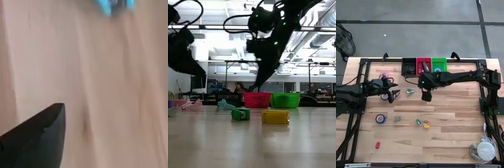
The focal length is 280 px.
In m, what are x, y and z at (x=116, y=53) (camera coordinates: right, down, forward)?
(0.022, -0.020, 0.181)

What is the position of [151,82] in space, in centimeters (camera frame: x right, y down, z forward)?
(4.5, -0.1, 18.1)

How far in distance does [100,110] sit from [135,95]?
0.025m

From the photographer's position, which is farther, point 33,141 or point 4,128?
point 4,128

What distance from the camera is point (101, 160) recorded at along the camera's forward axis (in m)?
0.177

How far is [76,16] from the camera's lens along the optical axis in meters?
0.182

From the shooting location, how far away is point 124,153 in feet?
0.584

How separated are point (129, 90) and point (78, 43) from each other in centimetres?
4.5

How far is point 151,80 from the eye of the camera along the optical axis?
181 mm

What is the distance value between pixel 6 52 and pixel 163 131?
112 mm

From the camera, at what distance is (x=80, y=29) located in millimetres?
182

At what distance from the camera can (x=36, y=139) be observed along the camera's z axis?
3.10 inches

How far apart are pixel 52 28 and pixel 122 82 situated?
57mm

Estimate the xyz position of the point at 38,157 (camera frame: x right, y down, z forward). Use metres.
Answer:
(-0.012, 0.020, 0.080)

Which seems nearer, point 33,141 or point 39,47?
point 33,141

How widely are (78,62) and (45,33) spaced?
0.028 meters

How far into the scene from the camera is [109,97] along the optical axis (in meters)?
0.180

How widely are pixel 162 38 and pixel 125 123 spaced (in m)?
0.062

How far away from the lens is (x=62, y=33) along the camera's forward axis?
0.182 metres

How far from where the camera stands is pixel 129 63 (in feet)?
0.594
